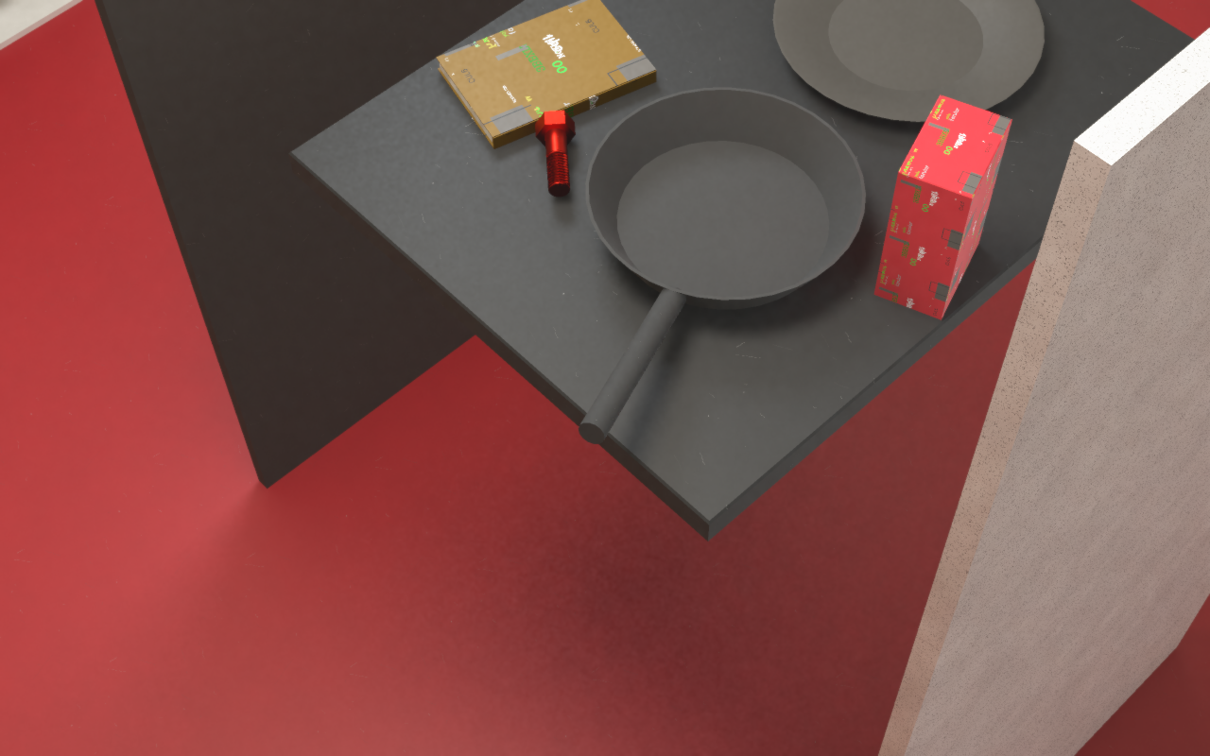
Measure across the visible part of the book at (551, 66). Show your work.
True span: about 17.4 cm
Opposite edges: (462, 104), (627, 35)
Apparent span = sqrt((627 - 462)^2 + (104 - 35)^2) = 179 px
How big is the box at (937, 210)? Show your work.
True span: about 17.8 cm
Opposite edges: (911, 307), (966, 104)
Apparent span = sqrt((966 - 911)^2 + (307 - 104)^2) = 210 px
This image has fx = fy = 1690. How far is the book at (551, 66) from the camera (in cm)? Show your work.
Distance from the camera = focal length * true span / apparent span = 1690 * 17.4 / 179 = 164.3 cm
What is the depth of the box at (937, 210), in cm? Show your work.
Distance from the camera = focal length * true span / apparent span = 1690 * 17.8 / 210 = 143.2 cm
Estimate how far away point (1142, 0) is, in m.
2.968
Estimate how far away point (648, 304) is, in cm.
143.7
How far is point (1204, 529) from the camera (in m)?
1.714
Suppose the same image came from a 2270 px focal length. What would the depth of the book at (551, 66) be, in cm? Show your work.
Distance from the camera = focal length * true span / apparent span = 2270 * 17.4 / 179 = 220.7 cm
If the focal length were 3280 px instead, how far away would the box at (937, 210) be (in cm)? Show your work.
Distance from the camera = focal length * true span / apparent span = 3280 * 17.8 / 210 = 278.0 cm
